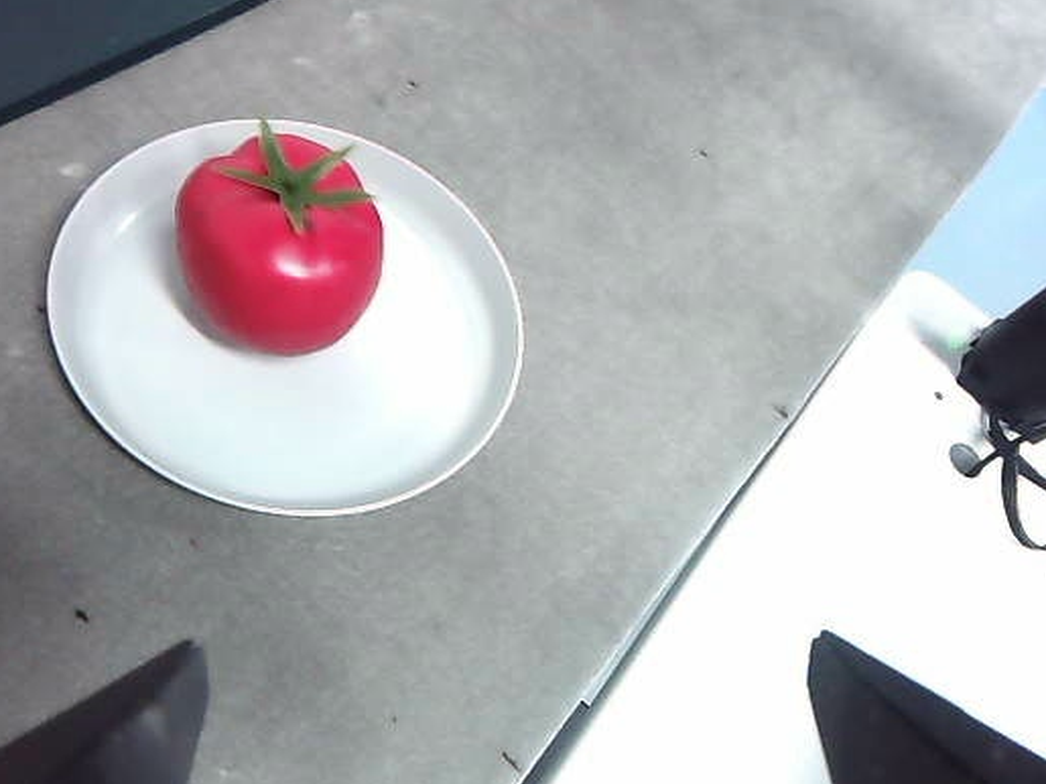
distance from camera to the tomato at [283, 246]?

Maybe 32.8 centimeters.

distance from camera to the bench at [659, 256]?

Maybe 47.7 centimeters.

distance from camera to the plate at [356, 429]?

Maybe 37.6 centimeters.

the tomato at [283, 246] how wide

Somewhere near 7.4 centimeters.

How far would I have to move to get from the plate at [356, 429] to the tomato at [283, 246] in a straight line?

About 8.2 centimeters apart.

